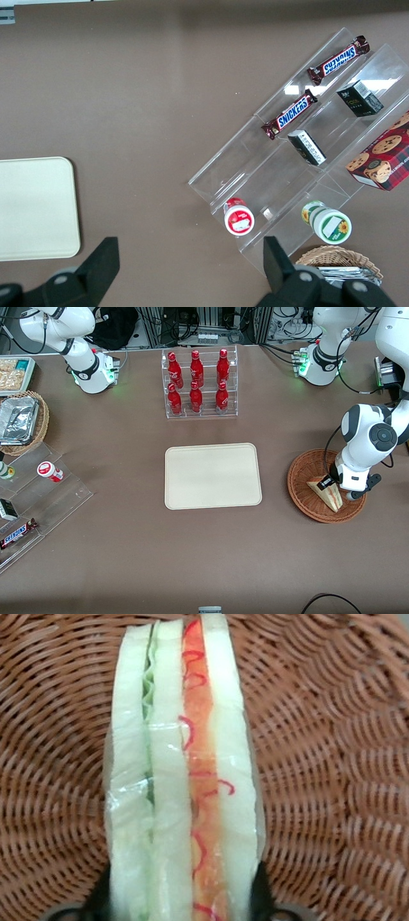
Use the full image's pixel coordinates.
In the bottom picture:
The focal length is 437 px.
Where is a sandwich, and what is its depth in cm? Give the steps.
Position in the image: (184, 769)
Edge pixels: (105, 809), (260, 807)
Span in the image = √((260 − 105)² + (809 − 807)²) = 155 px
Physical span ≈ 5.2 cm
Distance = focal length × physical span ÷ span in the image = 437 × 5.2 ÷ 155 = 14.7 cm
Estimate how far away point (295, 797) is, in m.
0.23
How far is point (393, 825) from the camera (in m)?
0.21
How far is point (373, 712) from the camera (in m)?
0.20
